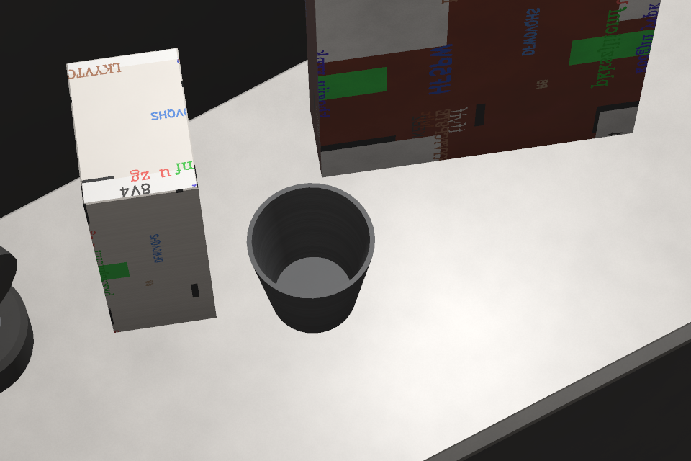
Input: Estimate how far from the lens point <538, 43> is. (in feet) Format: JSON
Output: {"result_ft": 4.5}
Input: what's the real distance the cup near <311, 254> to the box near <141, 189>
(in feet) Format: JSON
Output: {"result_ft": 0.6}
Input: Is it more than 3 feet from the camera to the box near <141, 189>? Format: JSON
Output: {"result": true}
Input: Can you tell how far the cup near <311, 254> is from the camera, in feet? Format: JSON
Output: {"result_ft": 4.8}
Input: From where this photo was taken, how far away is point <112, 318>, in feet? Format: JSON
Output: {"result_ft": 4.7}
